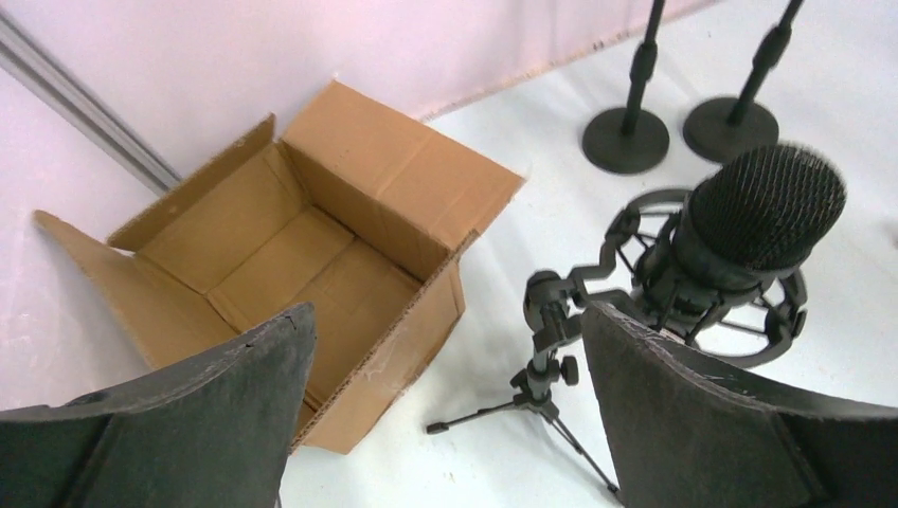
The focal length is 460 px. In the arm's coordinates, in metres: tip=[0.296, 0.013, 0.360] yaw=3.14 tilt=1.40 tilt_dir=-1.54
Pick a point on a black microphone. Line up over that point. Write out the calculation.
Black microphone: pixel (754, 216)
Where the gripper would land: (516, 448)
Gap right in the image ~ 0.113 m
Gap up in the image ~ 0.038 m
Image right, in the arm's axes = (cos(yaw), sin(yaw)) = (cos(3.14), sin(3.14)) = (-1.000, 0.002)
Image up, in the arm's axes = (-sin(yaw), cos(yaw)) = (-0.002, -1.000)
Move = gap right * image right + gap up * image up = 0.113 * (-1.000, 0.002) + 0.038 * (-0.002, -1.000) = (-0.113, -0.038) m
New position = tip + move = (0.296, 0.013) + (-0.113, -0.038) = (0.183, -0.025) m
Distance to move = sqrt((-0.113)**2 + (-0.038)**2) = 0.119 m
Lined up already (within 0.02 m)? 0.119 >= 0.02, so no
